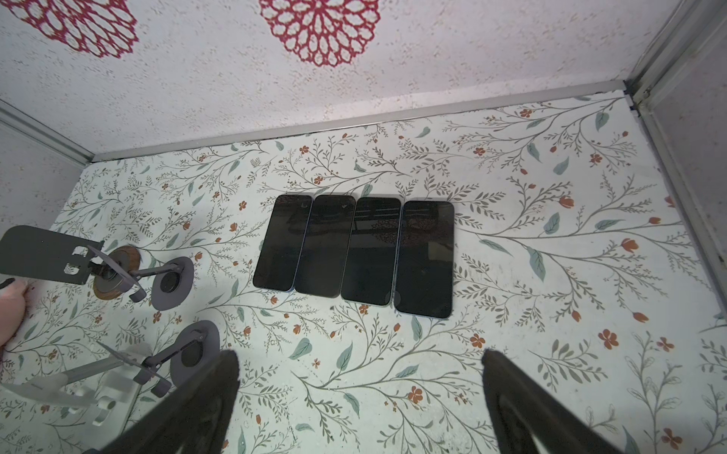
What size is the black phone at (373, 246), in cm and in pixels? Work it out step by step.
Real size ≈ 14.5 cm
Edge pixels: (364, 303), (381, 197)
Size in the image = √((381 - 364)² + (303 - 197)²) = 107 px
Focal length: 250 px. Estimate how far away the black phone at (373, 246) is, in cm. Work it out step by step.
Depth = focal length · real size / size in the image = 250 · 14.5 / 107 = 33.9 cm
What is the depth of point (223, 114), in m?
0.531
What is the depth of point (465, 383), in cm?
27.9
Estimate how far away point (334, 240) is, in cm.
37.8
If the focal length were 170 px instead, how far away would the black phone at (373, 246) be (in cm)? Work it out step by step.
Depth = focal length · real size / size in the image = 170 · 14.5 / 107 = 23.0 cm
